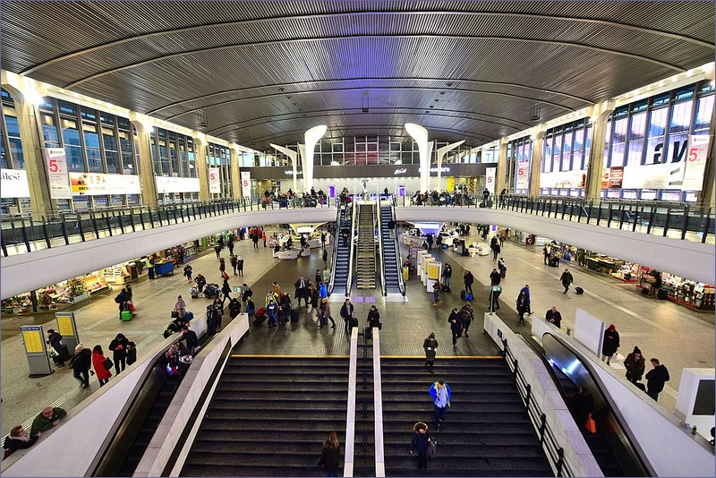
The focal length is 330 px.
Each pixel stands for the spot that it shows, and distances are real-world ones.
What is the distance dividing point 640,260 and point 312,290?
10.8m

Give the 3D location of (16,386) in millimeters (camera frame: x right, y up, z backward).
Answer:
(-8572, -3696, -8203)

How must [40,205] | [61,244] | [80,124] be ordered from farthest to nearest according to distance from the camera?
1. [80,124]
2. [40,205]
3. [61,244]

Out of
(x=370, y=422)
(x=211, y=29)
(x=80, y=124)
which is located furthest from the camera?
(x=80, y=124)

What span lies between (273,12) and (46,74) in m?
9.54

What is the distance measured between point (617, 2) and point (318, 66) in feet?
34.7

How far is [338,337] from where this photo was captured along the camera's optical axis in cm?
1045

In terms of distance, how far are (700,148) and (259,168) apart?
35.0 metres

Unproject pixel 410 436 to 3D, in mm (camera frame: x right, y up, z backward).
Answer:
(1146, -4320, -7152)

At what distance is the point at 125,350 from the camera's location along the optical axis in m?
8.27

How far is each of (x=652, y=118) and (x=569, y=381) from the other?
1635 centimetres

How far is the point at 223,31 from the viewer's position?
1078 centimetres

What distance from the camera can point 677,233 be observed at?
28.4 ft

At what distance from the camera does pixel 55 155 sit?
32.0ft

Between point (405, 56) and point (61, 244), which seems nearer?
point (61, 244)

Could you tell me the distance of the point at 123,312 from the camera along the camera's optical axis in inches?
485

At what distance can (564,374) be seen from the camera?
8.24m

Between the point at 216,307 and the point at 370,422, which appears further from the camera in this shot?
the point at 216,307

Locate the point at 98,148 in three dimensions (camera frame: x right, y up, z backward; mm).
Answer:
(-15079, 5287, -19016)

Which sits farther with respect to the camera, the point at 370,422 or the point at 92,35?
the point at 92,35

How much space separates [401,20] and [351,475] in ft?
41.2

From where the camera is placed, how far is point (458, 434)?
7.16 meters

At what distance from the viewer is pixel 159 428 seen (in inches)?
253
